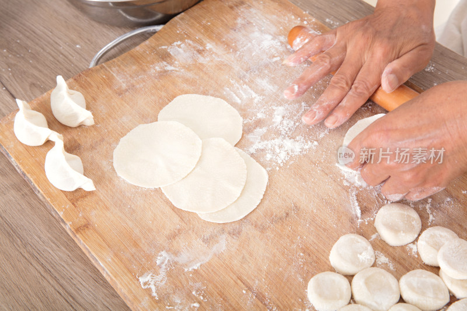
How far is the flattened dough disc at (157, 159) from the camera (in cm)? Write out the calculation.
Edge pixels: (113, 154), (201, 154)
True size ≈ 9.1 cm
Size in pixels = 201 - 113 = 88 px
Focal length ≈ 760 px
Depth = focal length · true size / size in pixels = 760 · 9.1 / 88 = 78.6 cm
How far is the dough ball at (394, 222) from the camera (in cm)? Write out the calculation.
Edge pixels: (374, 224), (421, 224)
True size ≈ 4.7 cm
Size in pixels = 421 - 374 = 47 px
Depth = focal length · true size / size in pixels = 760 · 4.7 / 47 = 76.0 cm
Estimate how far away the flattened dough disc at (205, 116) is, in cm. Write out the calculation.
Edge pixels: (159, 111), (242, 129)
True size ≈ 9.1 cm
Size in pixels = √((242 - 159)² + (129 - 111)²) = 85 px
Depth = focal length · true size / size in pixels = 760 · 9.1 / 85 = 81.4 cm
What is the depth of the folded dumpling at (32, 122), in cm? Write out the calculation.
Edge pixels: (26, 102), (26, 145)
True size ≈ 4.4 cm
Size in pixels = 145 - 102 = 43 px
Depth = focal length · true size / size in pixels = 760 · 4.4 / 43 = 77.8 cm
